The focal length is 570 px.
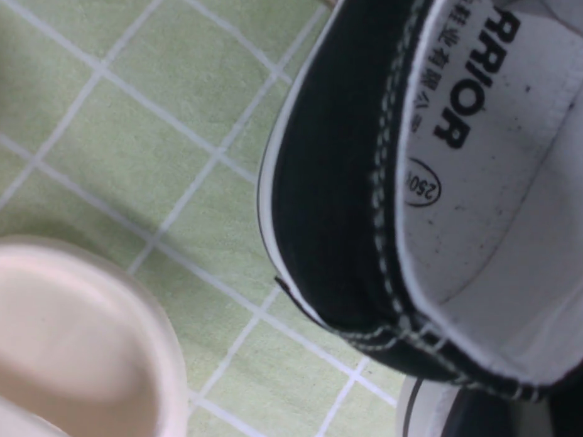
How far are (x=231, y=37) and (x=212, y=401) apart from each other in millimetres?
139

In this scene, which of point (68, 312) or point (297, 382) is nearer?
point (68, 312)

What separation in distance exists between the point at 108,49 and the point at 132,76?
0.039 ft

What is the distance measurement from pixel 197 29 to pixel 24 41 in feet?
0.194

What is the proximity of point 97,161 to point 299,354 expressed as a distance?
0.347 feet

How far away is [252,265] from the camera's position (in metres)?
0.221

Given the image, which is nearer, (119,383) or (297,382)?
(119,383)

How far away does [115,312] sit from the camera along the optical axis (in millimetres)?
195

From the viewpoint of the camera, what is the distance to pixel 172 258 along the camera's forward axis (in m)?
0.215

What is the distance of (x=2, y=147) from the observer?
204 mm

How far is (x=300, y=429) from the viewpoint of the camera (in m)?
0.227

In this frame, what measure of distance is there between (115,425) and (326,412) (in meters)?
0.083

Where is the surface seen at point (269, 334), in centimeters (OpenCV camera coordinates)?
(-0.9, 4.6, 22.3)

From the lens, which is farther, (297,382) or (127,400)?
(297,382)

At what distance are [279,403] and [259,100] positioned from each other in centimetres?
11.9

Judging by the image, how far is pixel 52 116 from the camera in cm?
20.7

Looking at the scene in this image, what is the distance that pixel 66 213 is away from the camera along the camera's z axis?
208mm

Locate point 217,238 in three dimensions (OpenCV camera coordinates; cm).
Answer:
(-2.8, 0.8, 21.8)

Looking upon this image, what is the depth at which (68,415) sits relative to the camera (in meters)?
0.185

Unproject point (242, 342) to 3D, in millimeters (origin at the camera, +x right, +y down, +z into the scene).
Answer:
(-19, 48, 222)

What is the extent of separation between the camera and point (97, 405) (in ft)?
0.630
